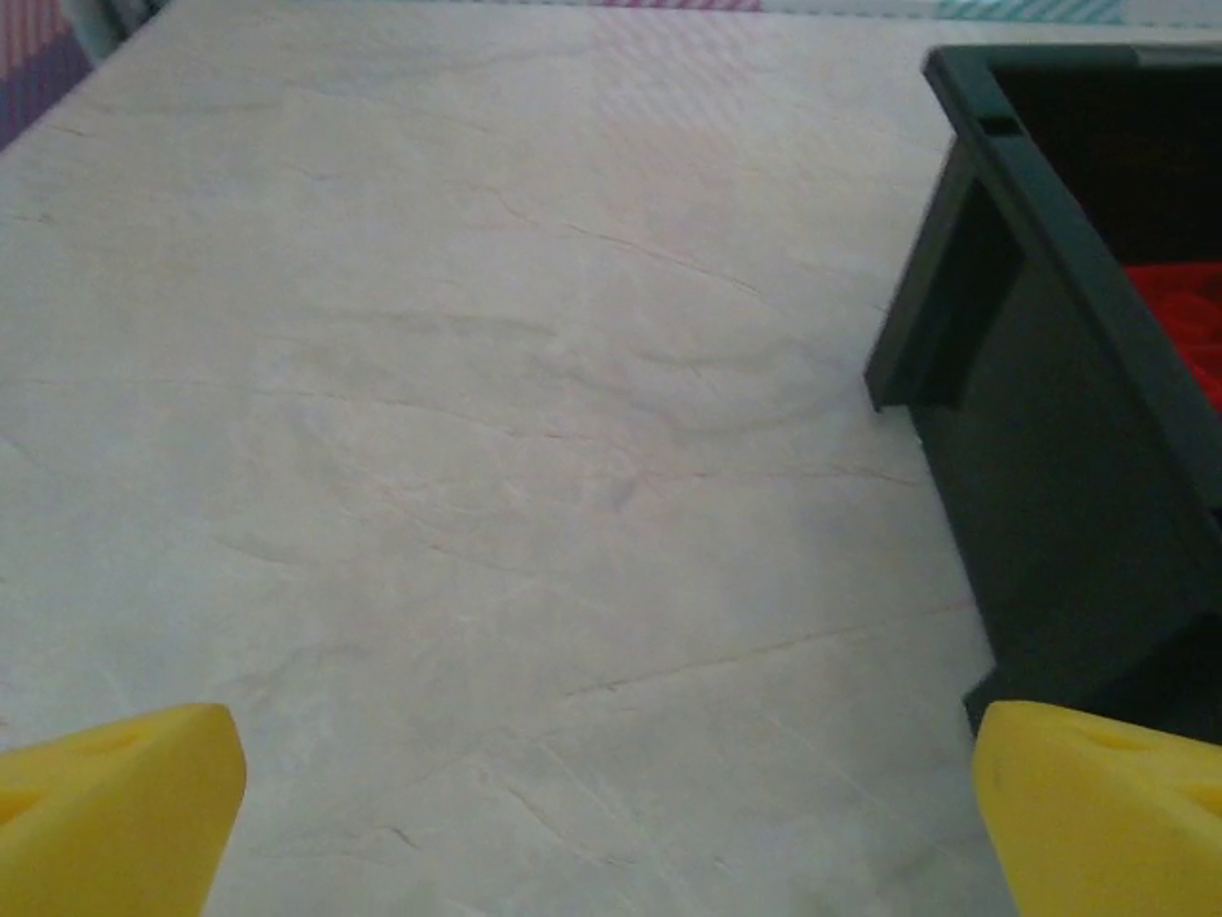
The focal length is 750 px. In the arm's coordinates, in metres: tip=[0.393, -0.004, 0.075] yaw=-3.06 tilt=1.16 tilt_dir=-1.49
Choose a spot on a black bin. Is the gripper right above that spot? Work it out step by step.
Black bin: at (1051, 497)
Where the gripper would land: (602, 856)
Gap right in the image ~ 0.080 m
Gap up in the image ~ 0.048 m
Image right, in the arm's axes = (cos(yaw), sin(yaw)) = (cos(-3.06), sin(-3.06)) = (-0.997, -0.082)
Image up, in the arm's axes = (-sin(yaw), cos(yaw)) = (0.082, -0.997)
Move = gap right * image right + gap up * image up = 0.080 * (-0.997, -0.082) + 0.048 * (0.082, -0.997) = (-0.076, -0.054) m
Goal = tip + move = (0.393, -0.004) + (-0.076, -0.054) = (0.317, -0.058) m
Length of the move = sqrt((-0.076)**2 + (-0.054)**2) = 0.093 m
Lined up (within 0.02 m)? 0.093 >= 0.02, so no
